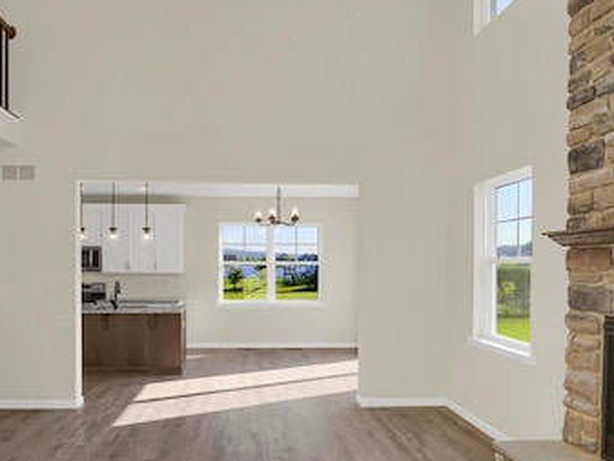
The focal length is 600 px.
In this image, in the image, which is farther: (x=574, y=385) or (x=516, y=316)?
(x=516, y=316)

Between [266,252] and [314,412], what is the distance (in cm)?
473

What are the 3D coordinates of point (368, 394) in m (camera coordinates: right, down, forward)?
(0.60, 1.62, 5.93)

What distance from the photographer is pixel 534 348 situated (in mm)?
4267

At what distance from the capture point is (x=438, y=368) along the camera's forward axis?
6.00 metres

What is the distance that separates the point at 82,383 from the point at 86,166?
274 centimetres

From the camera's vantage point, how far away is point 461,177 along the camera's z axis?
18.9ft

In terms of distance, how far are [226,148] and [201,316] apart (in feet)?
15.5

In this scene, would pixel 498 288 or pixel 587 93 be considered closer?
pixel 587 93

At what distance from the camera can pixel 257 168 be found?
583cm

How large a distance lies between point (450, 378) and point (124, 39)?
455 cm

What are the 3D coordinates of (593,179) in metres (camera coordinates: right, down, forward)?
(1.61, -0.29, 3.57)

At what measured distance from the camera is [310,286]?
402 inches

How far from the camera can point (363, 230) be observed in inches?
234

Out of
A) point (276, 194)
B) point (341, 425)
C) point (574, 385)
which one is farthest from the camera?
point (276, 194)

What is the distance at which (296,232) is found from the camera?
10.2 metres

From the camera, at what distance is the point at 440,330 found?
6.00 metres

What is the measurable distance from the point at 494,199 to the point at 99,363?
204 inches

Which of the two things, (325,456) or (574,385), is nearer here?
(574,385)

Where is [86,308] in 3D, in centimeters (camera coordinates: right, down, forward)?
(-284, 101, 746)

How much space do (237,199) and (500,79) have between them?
580 cm

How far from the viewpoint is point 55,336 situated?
5.58m

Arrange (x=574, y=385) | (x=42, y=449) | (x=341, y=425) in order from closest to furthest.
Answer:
1. (x=574, y=385)
2. (x=42, y=449)
3. (x=341, y=425)
